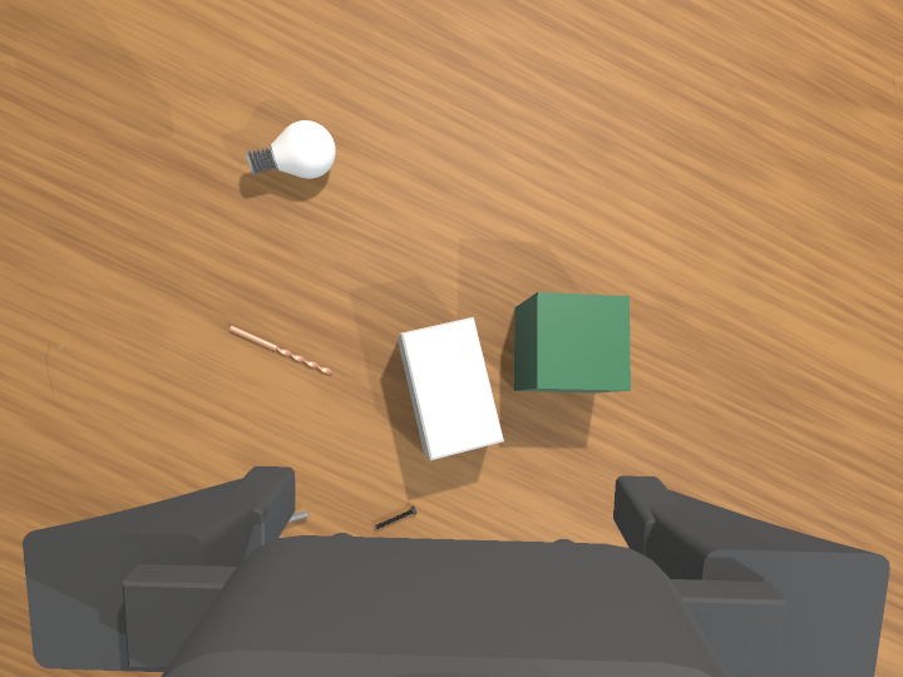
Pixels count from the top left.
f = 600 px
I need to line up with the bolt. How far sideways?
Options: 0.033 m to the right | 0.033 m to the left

0.033 m to the left

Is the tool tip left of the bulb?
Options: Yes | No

No

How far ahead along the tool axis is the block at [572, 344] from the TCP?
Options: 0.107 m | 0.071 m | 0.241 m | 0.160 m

0.160 m

